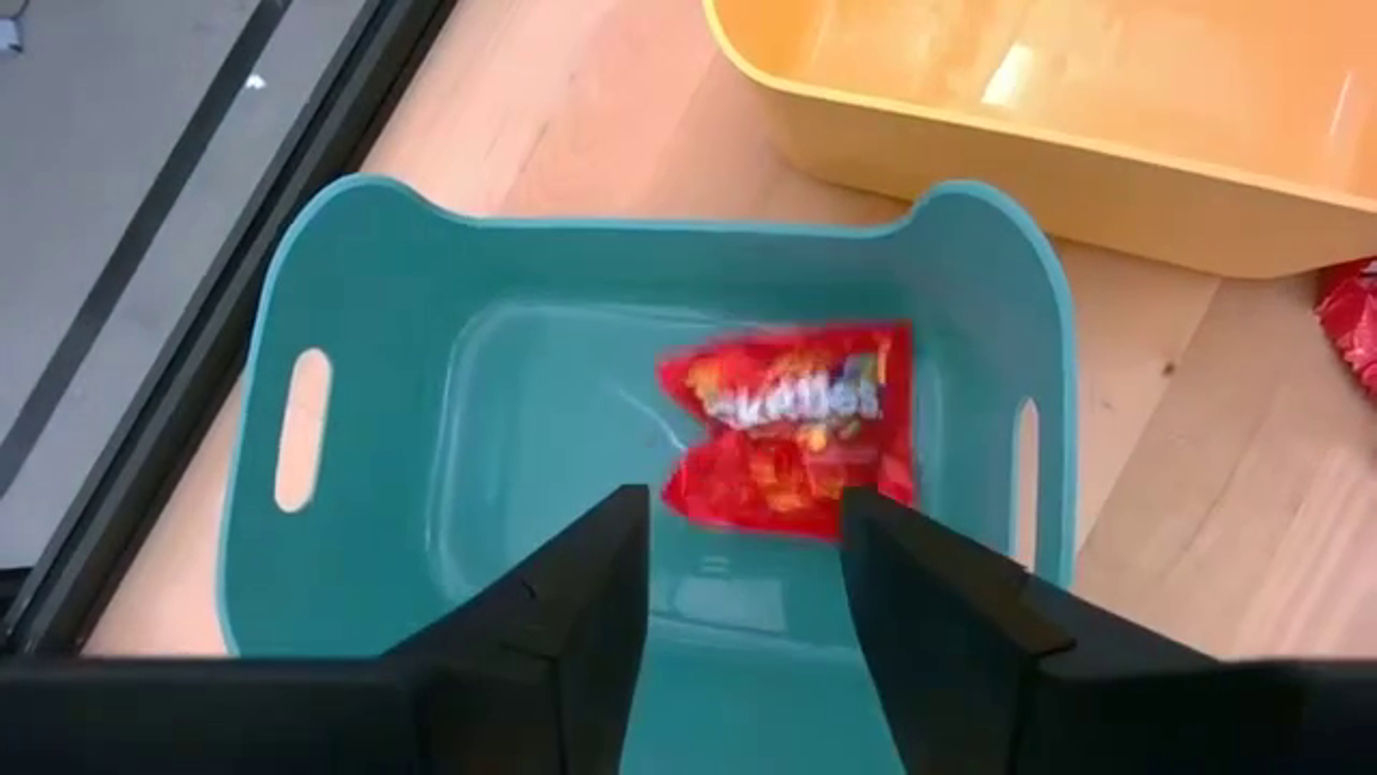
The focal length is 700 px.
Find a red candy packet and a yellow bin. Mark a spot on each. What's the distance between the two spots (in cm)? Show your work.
Red candy packet: pixel (797, 395), depth ≈ 22.2 cm
Yellow bin: pixel (1165, 117), depth ≈ 22.7 cm
Gap across the image ≈ 15.3 cm
Depth gap = 22.7 - 22.2 = 0.5 cm
Straight-line distance = √(gap across the image² + depth gap²) = √(15.3² + 0.5²) = 15.3 cm
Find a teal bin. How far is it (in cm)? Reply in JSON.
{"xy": [489, 326], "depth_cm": 26.0}
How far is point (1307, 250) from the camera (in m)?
0.177
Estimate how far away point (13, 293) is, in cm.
141.3
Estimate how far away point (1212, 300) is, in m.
0.218
